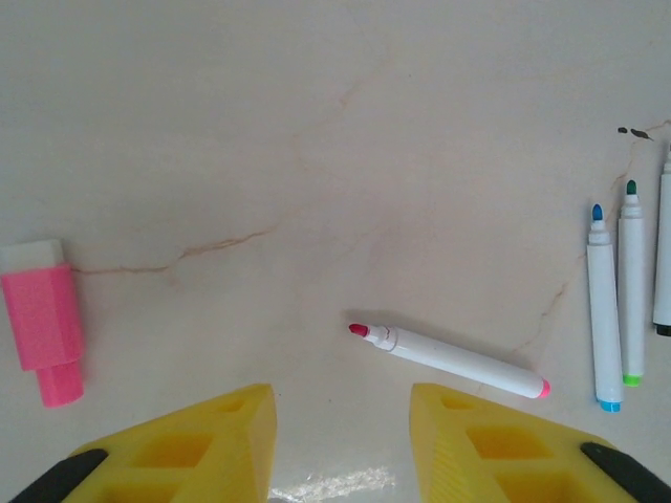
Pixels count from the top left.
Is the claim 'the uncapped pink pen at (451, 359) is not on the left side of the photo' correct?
yes
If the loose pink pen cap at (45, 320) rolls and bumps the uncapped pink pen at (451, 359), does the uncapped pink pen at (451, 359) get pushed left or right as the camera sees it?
right
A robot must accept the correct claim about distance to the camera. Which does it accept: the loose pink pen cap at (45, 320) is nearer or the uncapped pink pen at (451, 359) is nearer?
the loose pink pen cap is nearer
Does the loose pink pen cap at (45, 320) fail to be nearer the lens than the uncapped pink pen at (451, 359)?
no
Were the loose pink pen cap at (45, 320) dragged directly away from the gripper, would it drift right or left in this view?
left
